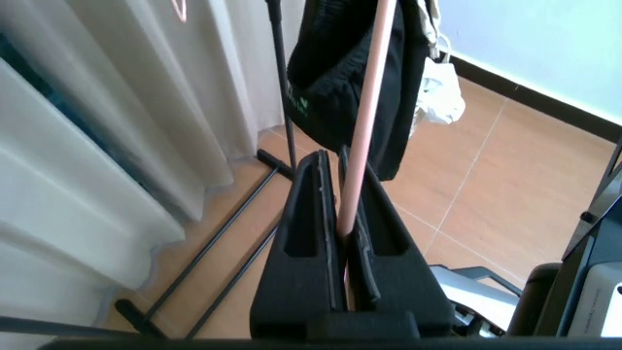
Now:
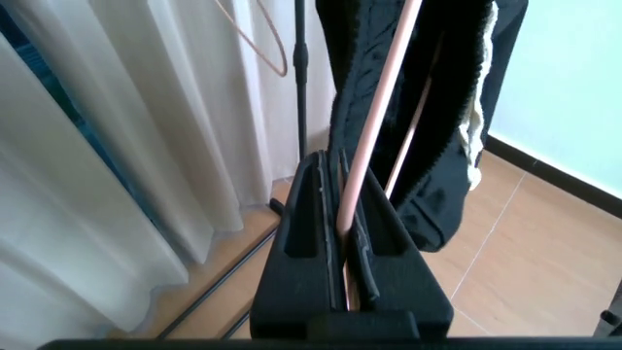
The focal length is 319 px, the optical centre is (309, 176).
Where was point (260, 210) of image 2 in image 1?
[249, 162]
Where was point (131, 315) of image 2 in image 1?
[136, 275]
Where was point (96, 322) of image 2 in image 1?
[102, 284]
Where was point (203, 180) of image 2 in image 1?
[186, 136]
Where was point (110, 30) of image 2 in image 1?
out of view
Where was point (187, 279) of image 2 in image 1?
[183, 236]
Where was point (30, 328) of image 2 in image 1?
[40, 296]
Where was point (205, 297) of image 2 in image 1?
[205, 250]
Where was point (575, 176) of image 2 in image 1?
[555, 97]
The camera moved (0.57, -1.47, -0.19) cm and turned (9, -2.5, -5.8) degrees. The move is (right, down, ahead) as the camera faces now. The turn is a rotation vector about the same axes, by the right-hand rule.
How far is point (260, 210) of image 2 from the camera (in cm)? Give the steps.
In image 1: (249, 162)
Lens distortion: small
With the camera's turn undone = (249, 162) rotated by (-9, 2.5, 5.8) degrees = (262, 207)
Parallax in y = 207 - 210 = -3 px, too small to triangulate
Depth by eye ≈ 143.1 cm
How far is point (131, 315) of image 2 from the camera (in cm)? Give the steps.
In image 1: (136, 275)
Lens distortion: small
With the camera's turn undone = (136, 275) rotated by (-9, 2.5, 5.8) degrees = (132, 311)
Parallax in y = 311 - 315 = -4 px, too small to triangulate
Depth by eye ≈ 105.8 cm
